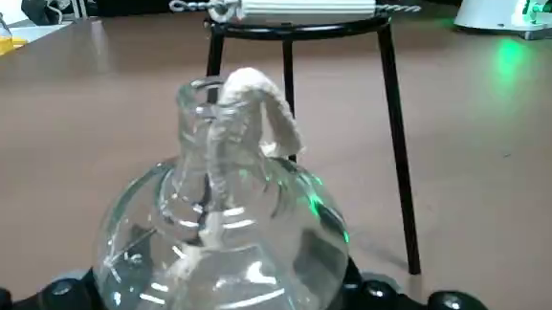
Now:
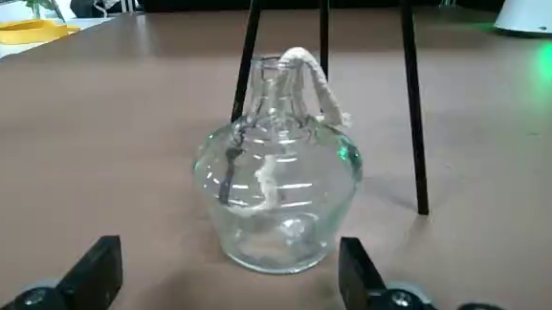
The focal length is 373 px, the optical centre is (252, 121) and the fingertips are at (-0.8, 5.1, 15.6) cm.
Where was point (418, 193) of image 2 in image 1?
[408, 252]
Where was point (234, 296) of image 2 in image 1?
out of view
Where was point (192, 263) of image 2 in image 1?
out of view
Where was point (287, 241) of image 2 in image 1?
out of view
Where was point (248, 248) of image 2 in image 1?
out of view
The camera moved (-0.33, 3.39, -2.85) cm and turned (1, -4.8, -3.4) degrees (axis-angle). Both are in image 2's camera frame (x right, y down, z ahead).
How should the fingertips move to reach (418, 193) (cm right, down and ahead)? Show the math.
Same point in image 1: (408, 252)
Lens distortion: small
Corrected for the turn = (408, 252) rotated by (-1, 4.8, 3.4) degrees = (439, 275)
Disparity in y = 275 - 193 = 82 px
Pixels from centre = 275 - 121 = 154 px
Depth = (focal length * move down - pixels from centre * move ahead) / disparity = (373 * 3.39 - 154 * (-2.85)) / 82 = (1264.47 - (-438.9)) / 82 = 1703.37 / 82 = 20.8 cm
Right of the camera = (x - centre x) * depth / focal length = (418 - 252) * 20.8 / 373 = 9.3 cm
Down from the camera = (y - centre y) * depth / focal length = (193 - 121) * 20.8 / 373 = 4.0 cm
Offset = (right, down, depth) - fingertips = (9.3, 4.0, 20.8) - (-0.8, 5.1, 15.6) = (10.1, -1.1, 5.2) cm
Would closing now pinch that exact spot? no
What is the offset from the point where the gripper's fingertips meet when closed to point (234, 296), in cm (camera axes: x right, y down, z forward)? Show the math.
Same point in image 1: out of view, so can't triangulate
Depth: about 15.6 cm
Right of the camera = (x - centre x) * depth / focal length = (234 - 252) * 15.6 / 373 = -0.8 cm
Down from the camera = (y - centre y) * depth / focal length = (296 - 121) * 15.6 / 373 = 7.3 cm
Offset = (right, down, depth) - fingertips = (-0.8, 7.3, 15.6) - (-0.8, 5.1, 15.6) = (0.0, 2.2, 0.0) cm
Would closing now pinch that exact spot? no
